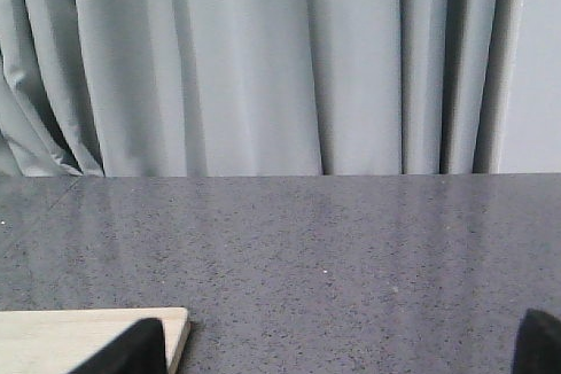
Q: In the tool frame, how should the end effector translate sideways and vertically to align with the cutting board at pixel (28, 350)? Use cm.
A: You'd move 23.4cm to the left and 18.0cm down.
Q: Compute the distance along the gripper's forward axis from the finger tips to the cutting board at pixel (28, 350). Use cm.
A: Around 26.0cm forward.
